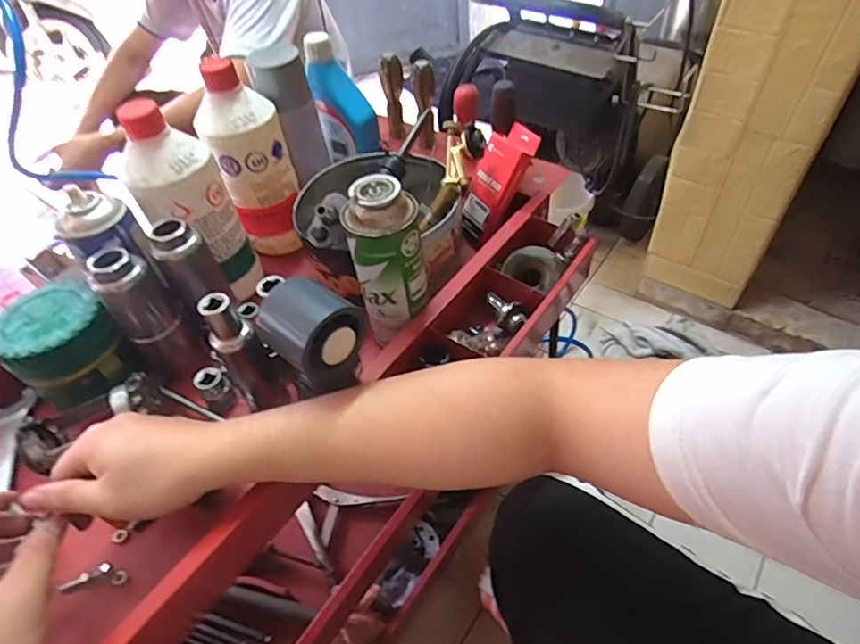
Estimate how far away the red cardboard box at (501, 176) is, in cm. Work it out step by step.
Edges: (523, 125), (468, 239)
Real size ≈ 15.1 cm
Size in the image = √((523 - 468)² + (239 - 125)²) = 127 px
Focal length ≈ 510 px
Depth = focal length × real size / size in the image = 510 × 15.1 / 127 = 60.6 cm
